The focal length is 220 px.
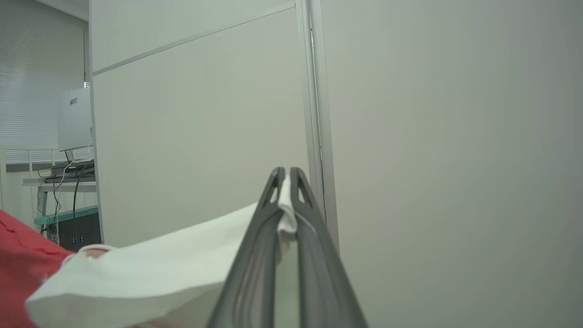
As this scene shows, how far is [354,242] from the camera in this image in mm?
631

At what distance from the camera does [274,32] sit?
70.2 centimetres

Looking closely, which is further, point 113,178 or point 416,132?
point 113,178

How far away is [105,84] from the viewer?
0.976 metres

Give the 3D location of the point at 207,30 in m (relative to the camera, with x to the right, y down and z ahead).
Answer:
(-0.289, -0.462, 0.779)

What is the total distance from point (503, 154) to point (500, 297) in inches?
13.37

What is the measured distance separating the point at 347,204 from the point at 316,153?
0.569 ft

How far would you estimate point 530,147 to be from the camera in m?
0.484

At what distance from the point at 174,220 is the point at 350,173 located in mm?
684

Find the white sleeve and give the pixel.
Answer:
(159, 269)

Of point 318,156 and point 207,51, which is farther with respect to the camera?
point 207,51

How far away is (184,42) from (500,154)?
1.027 meters

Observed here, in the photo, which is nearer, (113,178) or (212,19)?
(212,19)

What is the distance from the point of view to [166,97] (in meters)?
0.861

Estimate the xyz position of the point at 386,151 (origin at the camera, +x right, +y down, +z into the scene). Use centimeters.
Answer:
(26.1, -2.6, 60.3)

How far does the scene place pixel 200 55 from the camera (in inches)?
31.52

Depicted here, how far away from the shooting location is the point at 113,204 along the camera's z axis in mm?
970

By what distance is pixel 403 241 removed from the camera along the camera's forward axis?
58.4 centimetres
